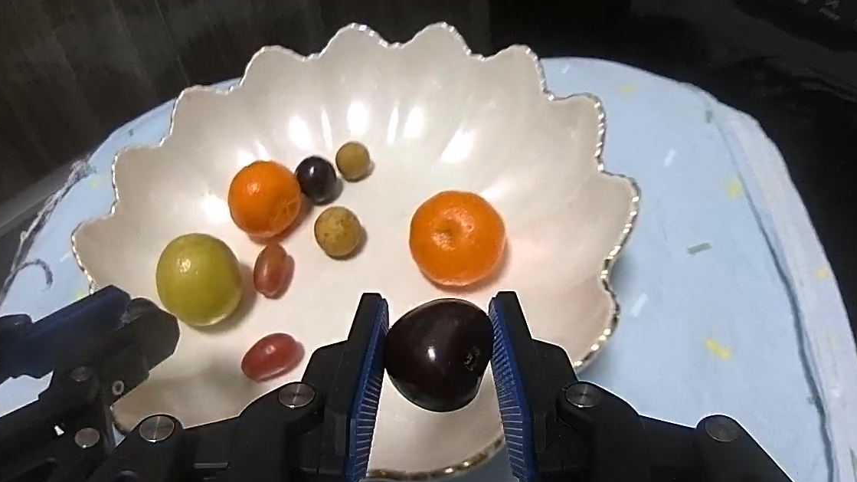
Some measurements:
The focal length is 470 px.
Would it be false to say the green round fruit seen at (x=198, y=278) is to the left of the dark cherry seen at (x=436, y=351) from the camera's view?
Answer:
No
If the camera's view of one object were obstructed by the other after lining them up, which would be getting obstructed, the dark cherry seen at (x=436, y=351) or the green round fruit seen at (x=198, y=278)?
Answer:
The green round fruit
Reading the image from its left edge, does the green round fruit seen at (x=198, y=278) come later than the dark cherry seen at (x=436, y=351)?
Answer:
No
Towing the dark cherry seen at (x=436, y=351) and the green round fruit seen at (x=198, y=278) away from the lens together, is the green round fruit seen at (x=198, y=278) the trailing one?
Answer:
No
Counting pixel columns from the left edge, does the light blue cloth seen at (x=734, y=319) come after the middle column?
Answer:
Yes
